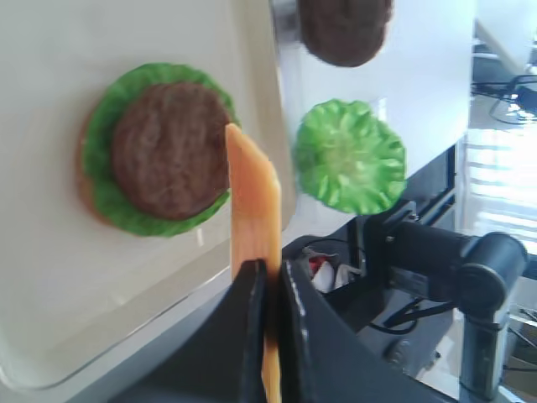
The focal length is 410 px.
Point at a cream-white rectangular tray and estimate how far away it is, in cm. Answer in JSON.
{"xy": [82, 281], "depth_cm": 28.4}
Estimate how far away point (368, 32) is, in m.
0.327
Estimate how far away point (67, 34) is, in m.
0.249
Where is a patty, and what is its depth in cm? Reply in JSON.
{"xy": [169, 146], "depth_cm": 26.2}
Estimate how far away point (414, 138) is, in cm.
59.1
